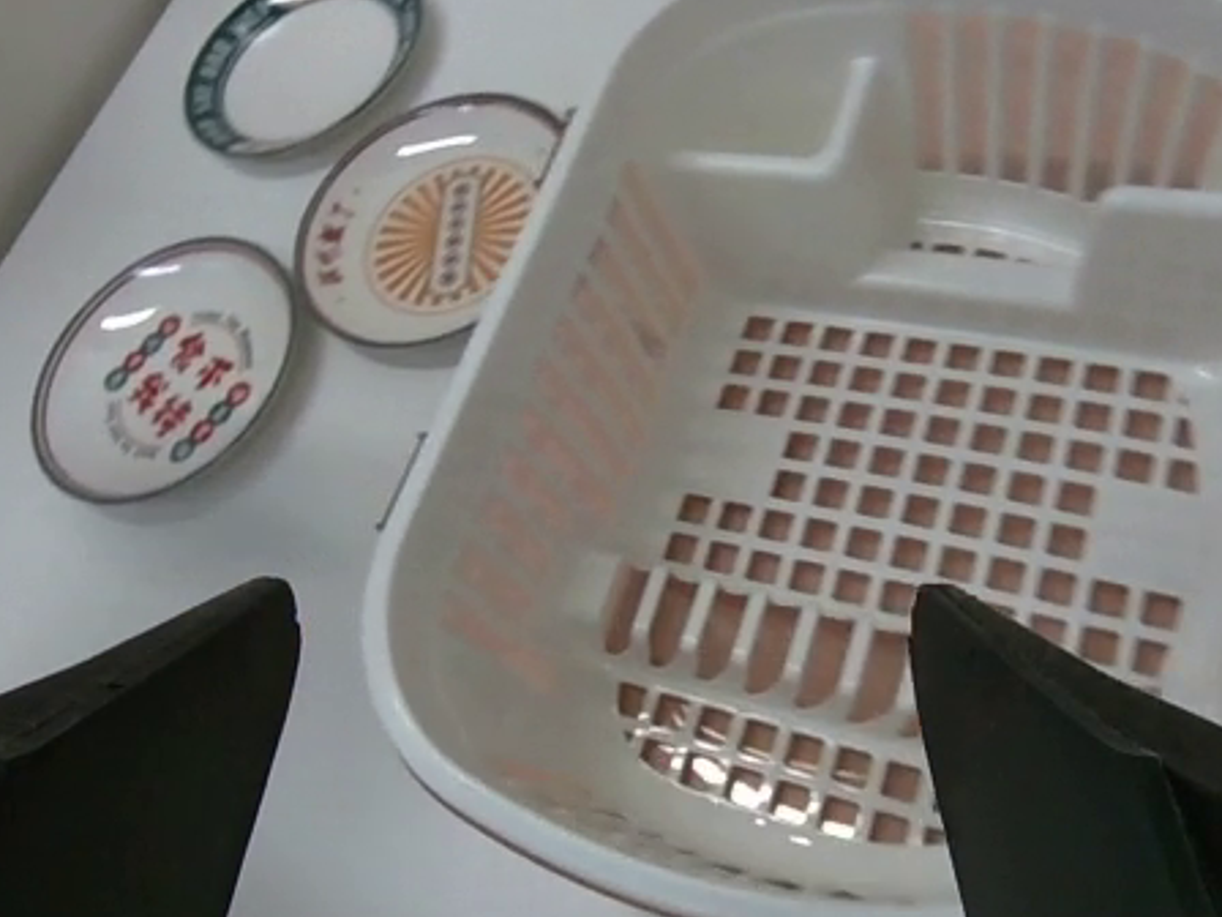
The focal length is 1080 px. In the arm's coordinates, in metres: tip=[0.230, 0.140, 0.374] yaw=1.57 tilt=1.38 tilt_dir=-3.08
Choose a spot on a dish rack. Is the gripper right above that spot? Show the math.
Dish rack: at (988, 263)
Going straight down, the gripper lands at: (888, 897)
Gap right in the image ≈ 0.080 m
Gap up in the image ≈ 0.289 m
Image right, in the arm's axes = (cos(yaw), sin(yaw)) = (cos(1.57), sin(1.57)) = (0.001, 1.000)
Image up, in the arm's axes = (-sin(yaw), cos(yaw)) = (-1.000, 0.001)
Move = gap right · image right + gap up · image up = 0.080 · (0.001, 1.000) + 0.289 · (-1.000, 0.001) = (-0.289, 0.080) m
Target = tip + move = (0.230, 0.140) + (-0.289, 0.080) = (-0.059, 0.220) m
Distance to move = √((-0.289)² + 0.080²) = 0.300 m
Lined up (within 0.02 m)? 0.300 ≥ 0.02, so no
